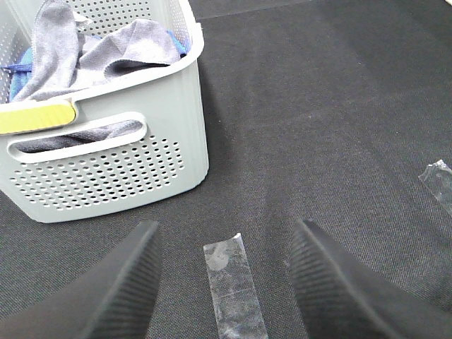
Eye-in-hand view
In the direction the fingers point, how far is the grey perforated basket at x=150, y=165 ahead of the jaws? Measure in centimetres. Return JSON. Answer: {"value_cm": 24.3}
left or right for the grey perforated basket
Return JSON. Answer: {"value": "left"}
